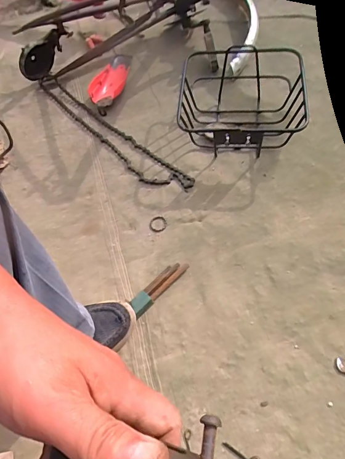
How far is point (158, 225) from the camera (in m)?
0.744
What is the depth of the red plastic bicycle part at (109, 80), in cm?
91.5
